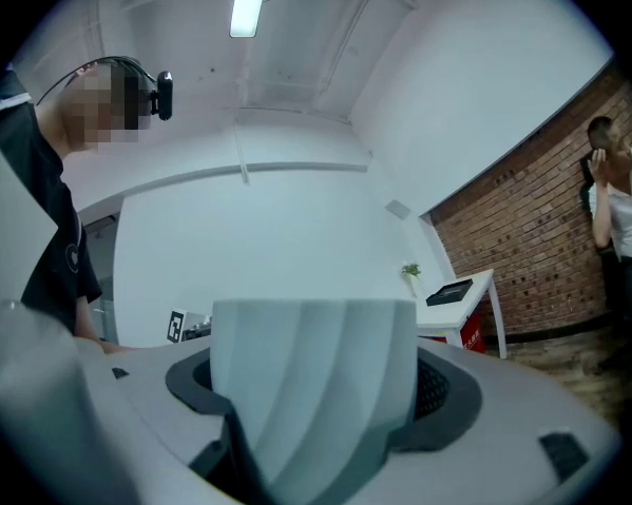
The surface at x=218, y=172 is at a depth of 1.029 metres.
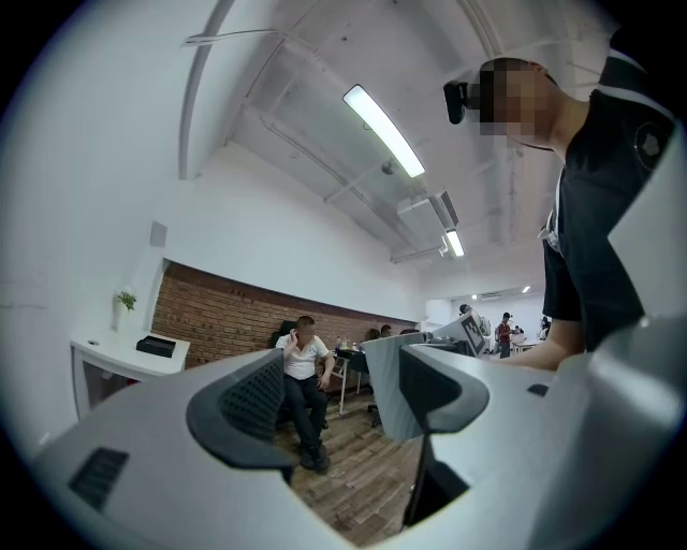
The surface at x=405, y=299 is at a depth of 3.998 metres.
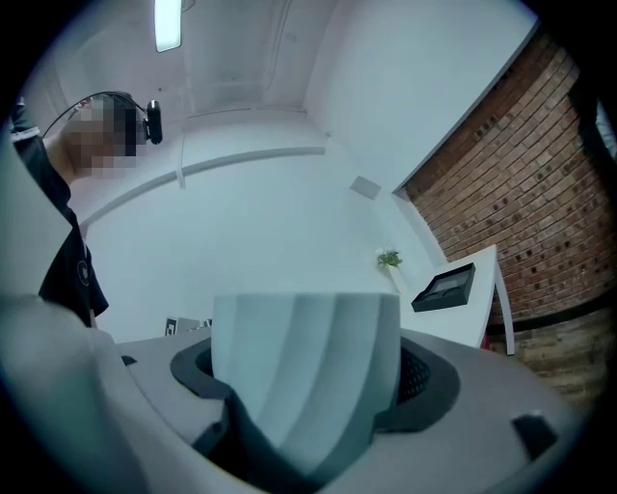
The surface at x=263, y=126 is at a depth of 1.150 metres.
